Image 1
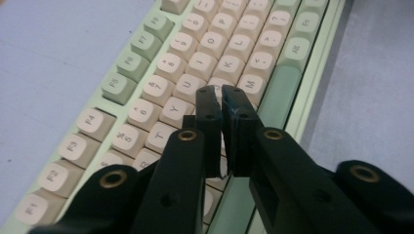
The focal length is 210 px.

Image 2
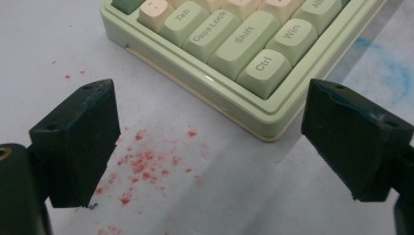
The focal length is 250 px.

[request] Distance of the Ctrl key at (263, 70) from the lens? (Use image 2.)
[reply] 11.9cm
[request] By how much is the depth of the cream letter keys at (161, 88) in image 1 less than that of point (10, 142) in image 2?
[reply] 2.7cm
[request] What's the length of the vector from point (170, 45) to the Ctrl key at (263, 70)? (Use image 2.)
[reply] 5.6cm
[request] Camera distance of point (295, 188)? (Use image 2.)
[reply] 12.1cm
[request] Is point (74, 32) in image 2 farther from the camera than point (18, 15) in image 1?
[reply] nope
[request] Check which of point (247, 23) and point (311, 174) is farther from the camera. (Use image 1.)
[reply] point (247, 23)
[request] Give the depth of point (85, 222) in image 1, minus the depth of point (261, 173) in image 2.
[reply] -7.9cm
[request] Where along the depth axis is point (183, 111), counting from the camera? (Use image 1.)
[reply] 13.3cm
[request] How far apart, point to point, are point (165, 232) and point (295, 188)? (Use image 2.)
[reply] 6.5cm
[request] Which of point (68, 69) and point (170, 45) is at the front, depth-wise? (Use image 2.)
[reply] point (170, 45)
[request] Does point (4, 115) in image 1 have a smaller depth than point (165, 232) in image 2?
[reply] nope
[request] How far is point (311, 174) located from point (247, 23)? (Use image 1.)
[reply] 12.4cm
